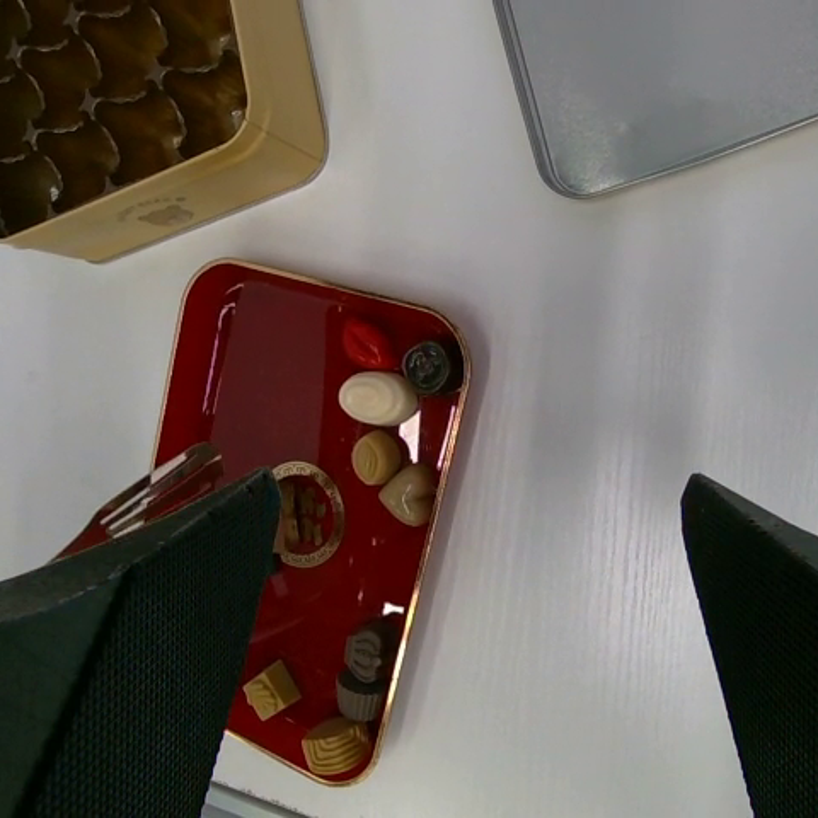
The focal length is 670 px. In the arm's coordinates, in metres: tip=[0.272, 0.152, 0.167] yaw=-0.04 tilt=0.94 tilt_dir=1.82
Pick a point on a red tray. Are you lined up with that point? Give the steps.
Red tray: at (261, 365)
Going straight down, the gripper lands at: (611, 452)
Offset right in the picture ≈ -0.184 m
Offset up in the picture ≈ 0.042 m
Picture right, in the arm's axes = (cos(yaw), sin(yaw)) = (cos(-0.04), sin(-0.04)) = (0.999, -0.040)
Picture up, in the arm's axes = (-sin(yaw), cos(yaw)) = (0.040, 0.999)
Move = offset right · picture right + offset up · picture up = -0.184 · (0.999, -0.040) + 0.042 · (0.040, 0.999) = (-0.182, 0.049) m
Target = tip + move = (0.272, 0.152) + (-0.182, 0.049) = (0.090, 0.201) m
Length of the move = √((-0.182)² + 0.049²) = 0.188 m
Lined up (within 0.02 m)? 0.188 ≥ 0.02, so no
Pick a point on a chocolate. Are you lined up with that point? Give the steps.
Chocolate: at (360, 699)
Going straight down, the gripper lands at: (611, 452)
Offset right in the picture ≈ -0.116 m
Offset up in the picture ≈ -0.121 m
Picture right, in the arm's axes = (cos(yaw), sin(yaw)) = (cos(-0.04), sin(-0.04)) = (0.999, -0.040)
Picture up, in the arm's axes = (-sin(yaw), cos(yaw)) = (0.040, 0.999)
Move = offset right · picture right + offset up · picture up = -0.116 · (0.999, -0.040) + (-0.121) · (0.040, 0.999) = (-0.121, -0.116) m
Target = tip + move = (0.272, 0.152) + (-0.121, -0.116) = (0.151, 0.036) m
Length of the move = √((-0.121)² + (-0.116)²) = 0.168 m
Lined up (within 0.02 m)? 0.168 ≥ 0.02, so no
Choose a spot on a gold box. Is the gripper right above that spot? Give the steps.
Gold box: at (28, 135)
Going straight down, the gripper lands at: (611, 452)
Offset right in the picture ≈ -0.283 m
Offset up in the picture ≈ 0.157 m
Picture right, in the arm's axes = (cos(yaw), sin(yaw)) = (cos(-0.04), sin(-0.04)) = (0.999, -0.040)
Picture up, in the arm's axes = (-sin(yaw), cos(yaw)) = (0.040, 0.999)
Move = offset right · picture right + offset up · picture up = -0.283 · (0.999, -0.040) + 0.157 · (0.040, 0.999) = (-0.276, 0.168) m
Target = tip + move = (0.272, 0.152) + (-0.276, 0.168) = (-0.004, 0.320) m
Length of the move = √((-0.276)² + 0.168²) = 0.323 m
Lined up (within 0.02 m)? 0.323 ≥ 0.02, so no
